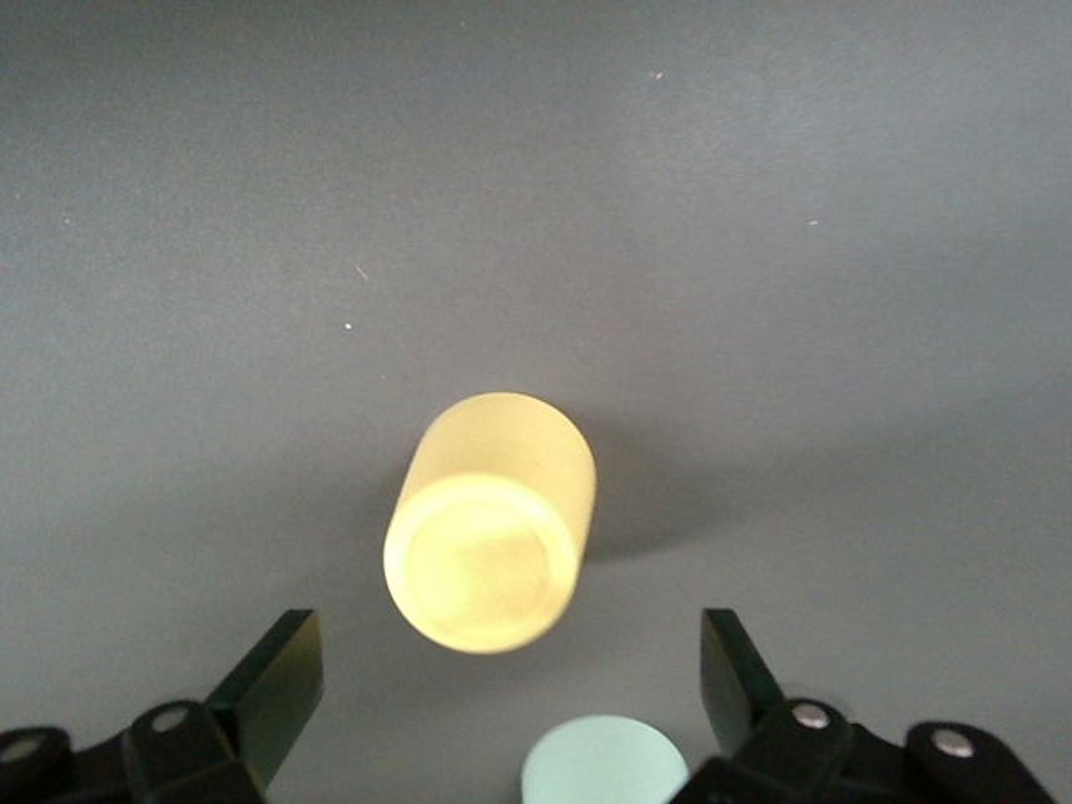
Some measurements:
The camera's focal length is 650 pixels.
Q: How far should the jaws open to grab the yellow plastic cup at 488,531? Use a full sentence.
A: The physical width of the yellow plastic cup at 488,531 comes out to 5.9 centimeters.
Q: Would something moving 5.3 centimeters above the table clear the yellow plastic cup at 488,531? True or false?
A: False
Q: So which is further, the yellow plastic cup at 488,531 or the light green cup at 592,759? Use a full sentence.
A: Of the yellow plastic cup at 488,531 and the light green cup at 592,759, the one sitting further away is the light green cup.
